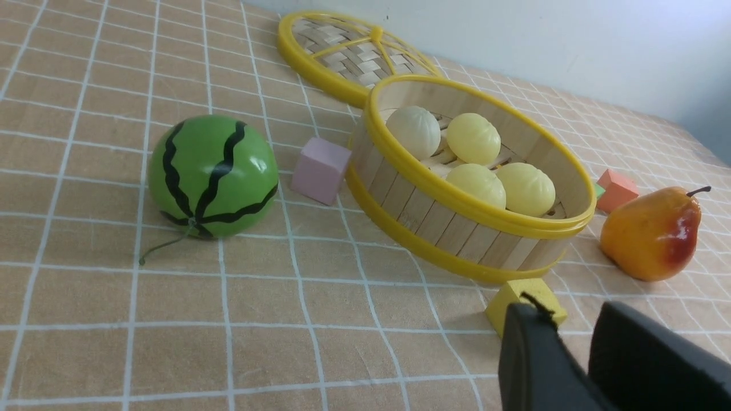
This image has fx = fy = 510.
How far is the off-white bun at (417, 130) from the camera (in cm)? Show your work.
True size ≈ 4.9 cm
Edge pixels: (397, 110), (437, 150)
Size in pixels = √((437 − 397)² + (150 − 110)²) = 57 px
Distance from the camera = focal length × true size ÷ size in pixels = 510 × 4.9 ÷ 57 = 43.8 cm
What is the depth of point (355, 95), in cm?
55.2
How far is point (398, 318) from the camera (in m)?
0.34
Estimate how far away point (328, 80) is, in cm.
55.1
